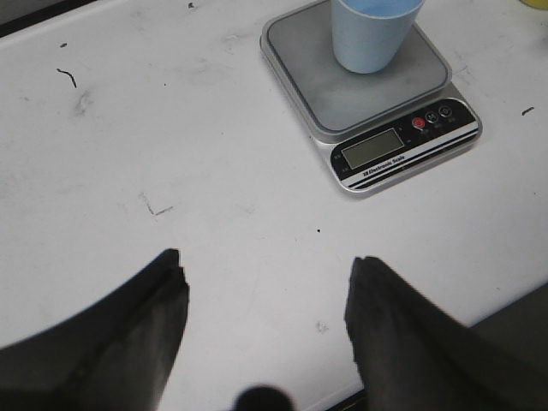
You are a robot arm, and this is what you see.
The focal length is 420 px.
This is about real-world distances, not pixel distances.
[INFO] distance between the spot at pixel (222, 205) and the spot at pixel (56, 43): 27.4 centimetres
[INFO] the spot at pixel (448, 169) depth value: 39.3 centimetres
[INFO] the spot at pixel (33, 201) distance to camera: 39.5 centimetres
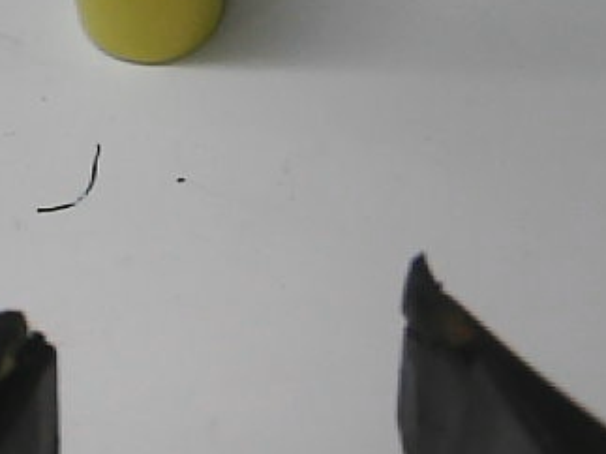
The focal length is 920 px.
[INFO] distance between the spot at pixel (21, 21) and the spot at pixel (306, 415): 20.0 centimetres
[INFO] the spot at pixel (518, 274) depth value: 34.8 centimetres
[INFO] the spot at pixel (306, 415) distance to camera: 32.2 centimetres
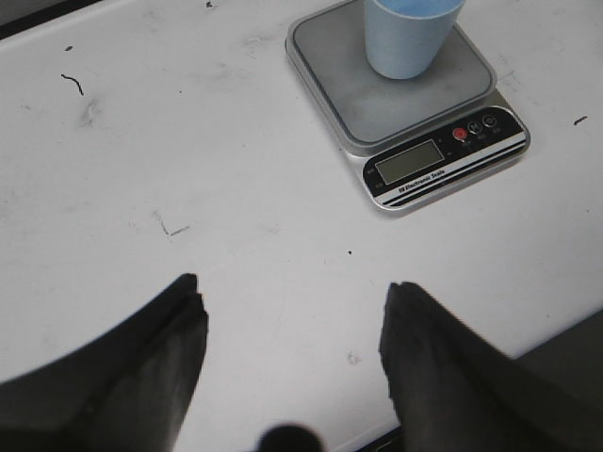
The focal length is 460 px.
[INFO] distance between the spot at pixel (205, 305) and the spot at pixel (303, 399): 10.2 centimetres
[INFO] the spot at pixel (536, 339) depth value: 34.3 centimetres
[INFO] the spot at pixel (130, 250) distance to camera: 38.2 centimetres
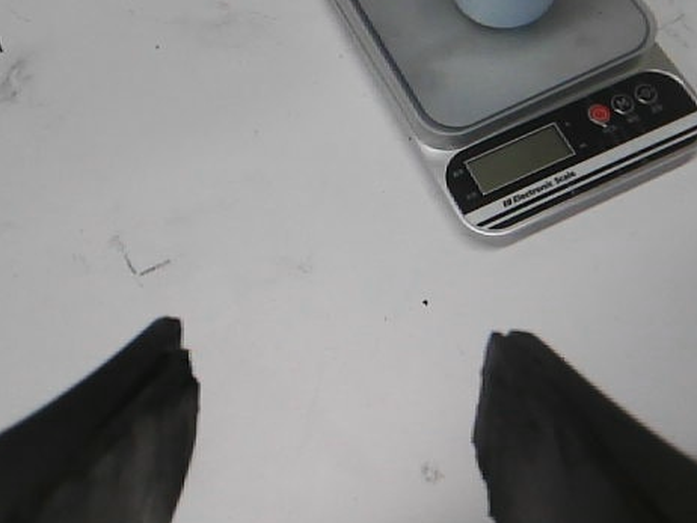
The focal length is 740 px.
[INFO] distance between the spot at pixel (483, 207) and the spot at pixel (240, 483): 17.7 centimetres
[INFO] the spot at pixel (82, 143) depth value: 41.7 centimetres
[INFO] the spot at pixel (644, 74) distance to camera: 39.6 centimetres
